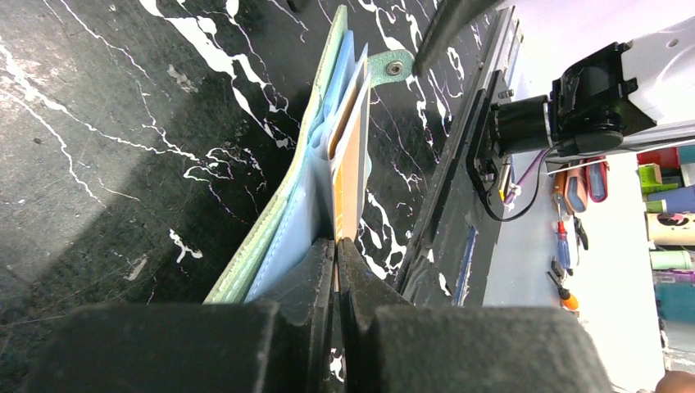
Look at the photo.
- depth at the spot at (203, 96) (centimeters): 14.4
- depth at the spot at (672, 157) (centimeters): 268.2
- depth at the spot at (420, 27) (centimeters): 30.9
